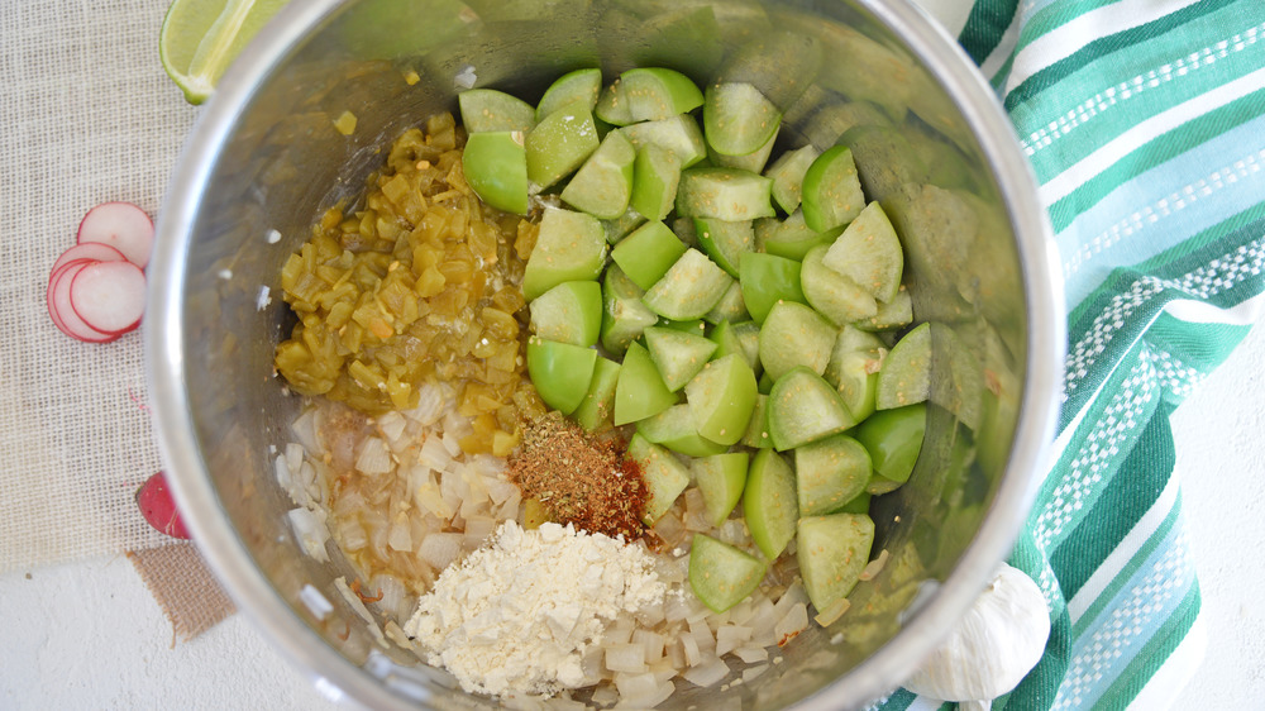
Q1. gripper aperture needed for the radish slice located at (67, 310) (centimetres)? A rough figure will do.
A1. ~3 centimeters

Q2. Depth of the radish slice located at (67, 310) from the viewer (centimetres)? A rough figure will do.
A2. ~35 centimeters

Q3. How long is the ground spice mound located at (581, 478) physically (centimetres)? A rough figure will do.
A3. ~5 centimeters

